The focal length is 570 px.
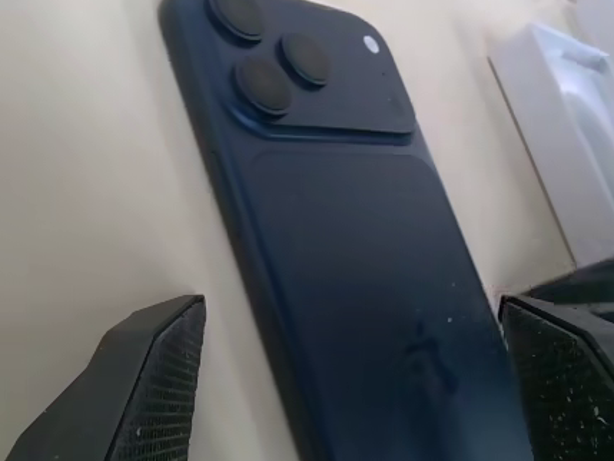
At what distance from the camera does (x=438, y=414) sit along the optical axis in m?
0.125

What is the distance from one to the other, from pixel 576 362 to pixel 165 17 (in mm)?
107

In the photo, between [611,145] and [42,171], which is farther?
[611,145]

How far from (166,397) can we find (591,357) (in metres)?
0.058

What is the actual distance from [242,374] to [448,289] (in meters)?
0.066

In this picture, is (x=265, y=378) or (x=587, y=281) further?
(x=587, y=281)

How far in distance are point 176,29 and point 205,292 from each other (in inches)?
2.30

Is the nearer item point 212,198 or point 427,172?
point 212,198

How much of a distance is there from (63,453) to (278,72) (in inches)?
3.87

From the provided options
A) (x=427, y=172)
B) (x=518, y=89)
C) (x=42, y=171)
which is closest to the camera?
(x=42, y=171)

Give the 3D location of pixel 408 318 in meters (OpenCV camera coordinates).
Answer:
(0.024, 0.021, 0.132)

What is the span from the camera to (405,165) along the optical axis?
158 millimetres

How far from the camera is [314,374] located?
10.7cm

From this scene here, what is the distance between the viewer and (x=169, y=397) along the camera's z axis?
0.266 feet

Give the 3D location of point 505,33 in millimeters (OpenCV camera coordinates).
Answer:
(94, -93, 272)

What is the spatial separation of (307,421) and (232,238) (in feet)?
0.129

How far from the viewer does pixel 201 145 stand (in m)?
0.122

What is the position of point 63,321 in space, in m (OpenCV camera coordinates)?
(-0.039, 0.015, 0.089)

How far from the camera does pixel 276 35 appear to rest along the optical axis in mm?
140

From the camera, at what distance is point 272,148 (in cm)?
12.5

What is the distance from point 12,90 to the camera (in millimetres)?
101

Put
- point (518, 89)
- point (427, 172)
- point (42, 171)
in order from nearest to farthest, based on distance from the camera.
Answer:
1. point (42, 171)
2. point (427, 172)
3. point (518, 89)

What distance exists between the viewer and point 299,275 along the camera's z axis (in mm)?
115
